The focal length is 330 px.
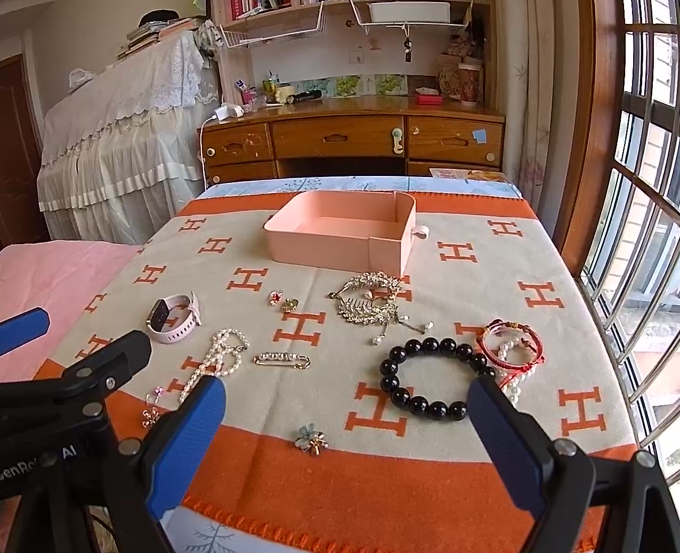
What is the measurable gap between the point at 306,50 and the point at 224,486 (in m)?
1.719

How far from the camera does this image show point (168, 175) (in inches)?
47.93

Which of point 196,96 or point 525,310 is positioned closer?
point 525,310

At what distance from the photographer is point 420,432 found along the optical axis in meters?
0.216

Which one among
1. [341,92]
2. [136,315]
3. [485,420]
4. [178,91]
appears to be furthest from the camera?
[341,92]

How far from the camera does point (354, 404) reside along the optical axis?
0.243 meters

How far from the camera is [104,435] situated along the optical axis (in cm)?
7.2

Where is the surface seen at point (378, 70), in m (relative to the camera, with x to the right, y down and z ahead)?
(0.181, -0.998, 1.345)

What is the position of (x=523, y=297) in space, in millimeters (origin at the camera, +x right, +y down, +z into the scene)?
(200, 22, 316)

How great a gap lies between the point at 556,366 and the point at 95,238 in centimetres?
206.9

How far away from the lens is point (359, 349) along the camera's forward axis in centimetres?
28.8

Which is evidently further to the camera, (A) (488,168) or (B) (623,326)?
(A) (488,168)

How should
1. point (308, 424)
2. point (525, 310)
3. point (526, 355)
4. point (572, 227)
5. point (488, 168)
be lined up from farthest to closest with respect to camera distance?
point (488, 168), point (572, 227), point (525, 310), point (526, 355), point (308, 424)

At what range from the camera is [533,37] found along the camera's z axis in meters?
0.665

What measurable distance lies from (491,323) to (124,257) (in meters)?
0.889

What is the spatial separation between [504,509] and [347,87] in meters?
1.681

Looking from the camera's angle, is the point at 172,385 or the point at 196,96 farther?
the point at 196,96

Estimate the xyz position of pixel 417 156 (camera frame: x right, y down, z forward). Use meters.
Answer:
(0.265, -0.418, 1.057)

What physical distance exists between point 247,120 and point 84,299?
2.810ft

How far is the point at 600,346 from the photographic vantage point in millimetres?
244

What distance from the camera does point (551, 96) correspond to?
2.417 feet

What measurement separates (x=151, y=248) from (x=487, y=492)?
574 mm

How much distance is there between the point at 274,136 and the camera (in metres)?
1.134
